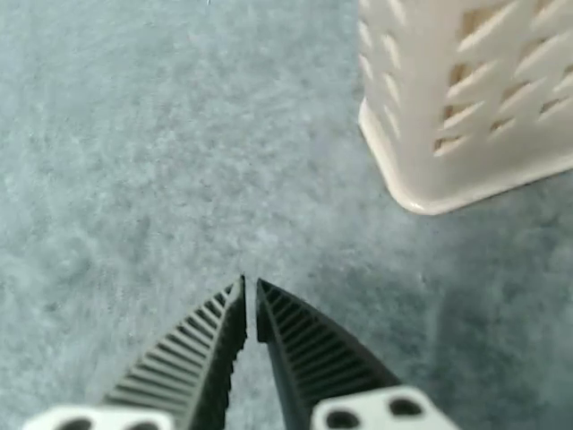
What's the distance to the basket located at x=448, y=107 from the camera position? Answer in a sentence.

The camera is separated from the basket located at x=448, y=107 by 10.5 cm.

What's the distance to pixel x=185, y=225 from the camera position? Answer in a sentence.

In camera coordinates, pixel x=185, y=225 has a depth of 17.5 cm.

Which one is farther, camera-wise: pixel x=431, y=197 or pixel x=50, y=39? Answer in a sentence.

From the camera's viewpoint, the farther of pixel x=431, y=197 and pixel x=50, y=39 is pixel x=50, y=39.

i need the depth for pixel x=381, y=227
Answer in a sentence.

Pixel x=381, y=227 sits 15.4 cm from the camera.

Report the depth difference of pixel x=215, y=192 with respect to pixel x=306, y=342. Answer in a sentence.

Pixel x=215, y=192 sits deeper in the scene than pixel x=306, y=342, by 8.2 cm.

Guess how far pixel x=202, y=102 is from the lens. Answer in a sentence.

From the viewpoint of this photo, pixel x=202, y=102 is 19.9 cm away.

What's the spatial distance between pixel x=381, y=227 and the basket located at x=448, y=107? Answer in a sentence.

Pixel x=381, y=227 and the basket located at x=448, y=107 are 5.9 cm apart.

